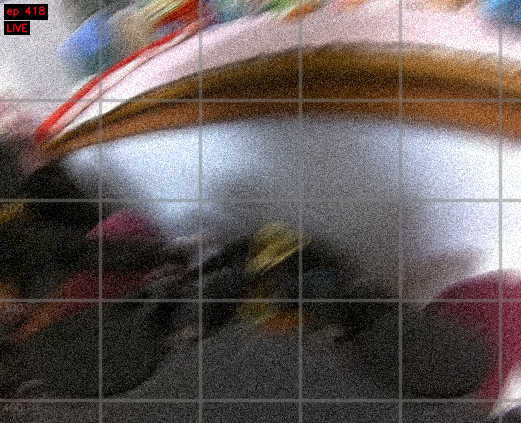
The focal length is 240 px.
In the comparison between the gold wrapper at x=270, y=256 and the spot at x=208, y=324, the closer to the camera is the spot at x=208, y=324.
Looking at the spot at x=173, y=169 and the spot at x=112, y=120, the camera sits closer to the spot at x=112, y=120.
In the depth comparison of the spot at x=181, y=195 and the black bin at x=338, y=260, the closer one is the black bin at x=338, y=260.
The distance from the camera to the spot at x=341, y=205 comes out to 333 mm.
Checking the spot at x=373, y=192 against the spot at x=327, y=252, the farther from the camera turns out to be the spot at x=327, y=252.
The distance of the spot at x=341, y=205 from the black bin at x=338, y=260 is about 79 mm.
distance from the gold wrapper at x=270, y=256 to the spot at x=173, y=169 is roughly 358 mm
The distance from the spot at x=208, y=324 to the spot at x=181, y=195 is 478 mm.
